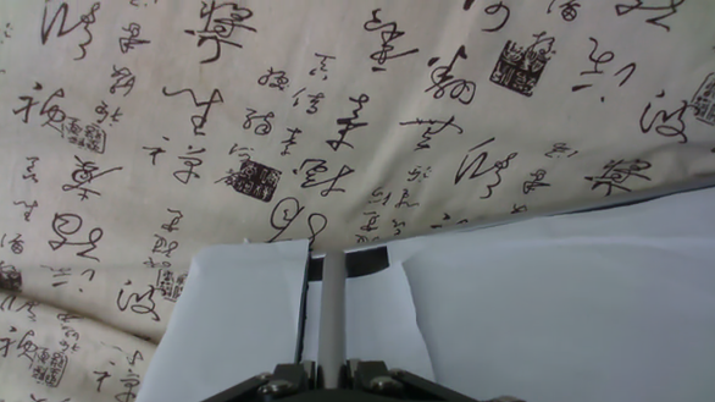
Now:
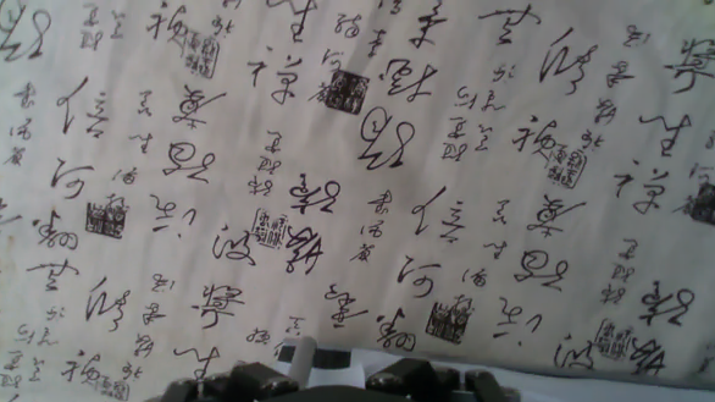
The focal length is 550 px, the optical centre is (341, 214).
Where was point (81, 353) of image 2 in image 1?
[39, 90]
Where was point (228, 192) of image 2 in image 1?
out of view
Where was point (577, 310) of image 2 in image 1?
[681, 60]
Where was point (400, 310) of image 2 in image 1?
[461, 50]
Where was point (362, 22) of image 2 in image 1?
out of view
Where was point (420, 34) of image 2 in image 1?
out of view
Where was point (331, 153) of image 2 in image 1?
out of view
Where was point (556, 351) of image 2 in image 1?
[643, 111]
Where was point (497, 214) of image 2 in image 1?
out of view
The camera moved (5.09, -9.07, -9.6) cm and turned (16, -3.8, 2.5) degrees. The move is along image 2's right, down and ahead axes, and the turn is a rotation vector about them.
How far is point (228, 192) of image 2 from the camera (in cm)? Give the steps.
Same point in image 1: out of view, so can't triangulate
Estimated depth ≈ 45.8 cm
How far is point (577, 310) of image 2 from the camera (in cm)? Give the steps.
Same point in image 1: (681, 60)
Lens distortion: small
With the camera's turn undone = (681, 60) rotated by (-16, 3.8, -2.5) degrees = (714, 199)
Shift in x = 714 − 577 = 137 px
Pixels from centre = 714 − 341 = 373 px
Depth = (focal length × move right − pixels from centre × move ahead) ÷ shift = (550 × 5.09 − 373 × (-9.6)) ÷ 137 = (2799.5 − (-3580.8)) ÷ 137 = 6380.3 ÷ 137 = 46.6 cm
